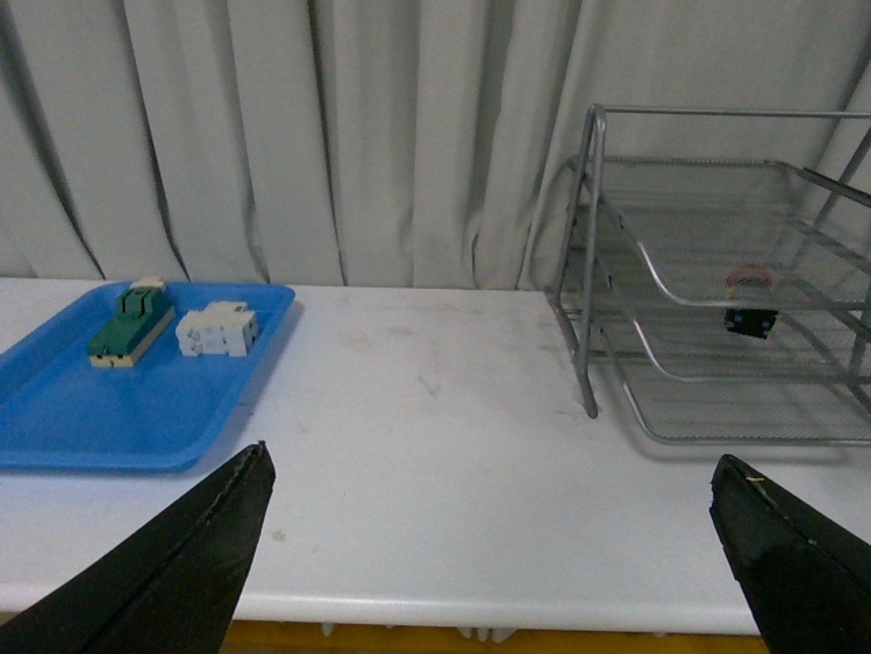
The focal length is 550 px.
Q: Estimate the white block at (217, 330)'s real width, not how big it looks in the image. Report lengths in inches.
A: Close to 3.4 in.
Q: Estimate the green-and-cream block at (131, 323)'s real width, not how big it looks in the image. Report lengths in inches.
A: Close to 2.2 in.
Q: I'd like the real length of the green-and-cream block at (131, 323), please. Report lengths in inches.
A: It comes to about 4.8 in.
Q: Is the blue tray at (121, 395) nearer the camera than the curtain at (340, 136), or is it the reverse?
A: The blue tray, I think.
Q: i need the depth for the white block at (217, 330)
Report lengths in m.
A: The depth is 0.591 m.
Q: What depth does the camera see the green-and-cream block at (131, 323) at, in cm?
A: 60.4 cm or so.
